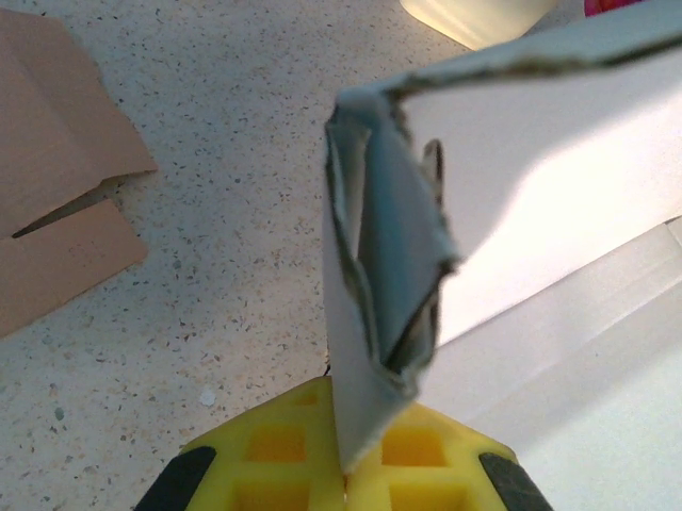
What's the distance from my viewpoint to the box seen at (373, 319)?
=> Somewhere near 5.4 centimetres.
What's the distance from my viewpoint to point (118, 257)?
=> Somewhere near 21.0 centimetres.
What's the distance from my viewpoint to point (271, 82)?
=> Somewhere near 28.2 centimetres.
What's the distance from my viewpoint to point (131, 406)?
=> Somewhere near 19.5 centimetres.
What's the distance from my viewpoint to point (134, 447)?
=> Somewhere near 19.0 centimetres.
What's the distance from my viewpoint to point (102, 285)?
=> Somewhere near 20.6 centimetres.
